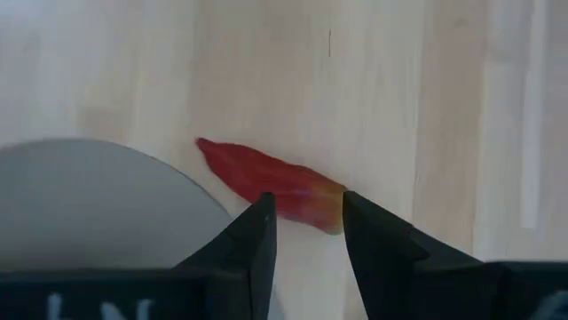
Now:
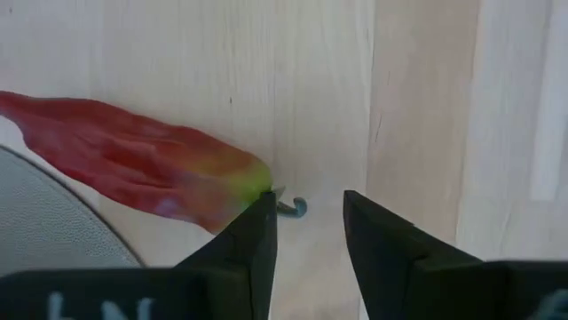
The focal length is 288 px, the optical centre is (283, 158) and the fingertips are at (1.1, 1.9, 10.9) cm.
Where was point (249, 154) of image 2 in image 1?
[339, 184]
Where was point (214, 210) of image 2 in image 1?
[323, 217]
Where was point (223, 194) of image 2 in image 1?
[327, 207]
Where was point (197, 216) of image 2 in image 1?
[314, 220]
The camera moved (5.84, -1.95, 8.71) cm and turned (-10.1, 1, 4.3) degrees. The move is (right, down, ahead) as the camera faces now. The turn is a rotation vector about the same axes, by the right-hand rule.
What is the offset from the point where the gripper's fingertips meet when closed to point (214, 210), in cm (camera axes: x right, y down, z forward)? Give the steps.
Same point in image 1: (323, 217)
Lens distortion: small
With the camera's turn undone = (323, 217) rotated by (10.1, -1, -4.3) degrees = (319, 163)
Shift in x = 319 - 214 = 105 px
Pixels from centre = 319 - 283 = 36 px
Depth = (focal length * move right - pixels from centre * move ahead) / shift = (288 * 5.84 - 36 * 8.71) / 105 = (1681.92 - 313.56) / 105 = 1368.36 / 105 = 13.0 cm
Right of the camera = (x - centre x) * depth / focal length = (214 - 283) * 13.0 / 288 = -3.1 cm
Down from the camera = (y - centre y) * depth / focal length = (210 - 158) * 13.0 / 288 = 2.3 cm
Offset = (right, down, depth) - fingertips = (-3.1, 2.3, 13.0) - (1.1, 1.9, 10.9) = (-4.2, 0.4, 2.1) cm
Between the fingers? no
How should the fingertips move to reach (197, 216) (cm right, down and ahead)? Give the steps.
Same point in image 1: (314, 220)
Lens distortion: small
With the camera's turn undone = (314, 220) rotated by (10.1, -1, -4.3) degrees = (311, 166)
Shift in x = 311 - 197 = 114 px
Pixels from centre = 311 - 283 = 28 px
Depth = (focal length * move right - pixels from centre * move ahead) / shift = (288 * 5.84 - 28 * 8.71) / 114 = (1681.92 - 243.88) / 114 = 1438.04 / 114 = 12.6 cm
Right of the camera = (x - centre x) * depth / focal length = (197 - 283) * 12.6 / 288 = -3.8 cm
Down from the camera = (y - centre y) * depth / focal length = (216 - 158) * 12.6 / 288 = 2.5 cm
Offset = (right, down, depth) - fingertips = (-3.8, 2.5, 12.6) - (1.1, 1.9, 10.9) = (-4.9, 0.6, 1.7) cm
Between the fingers? maybe
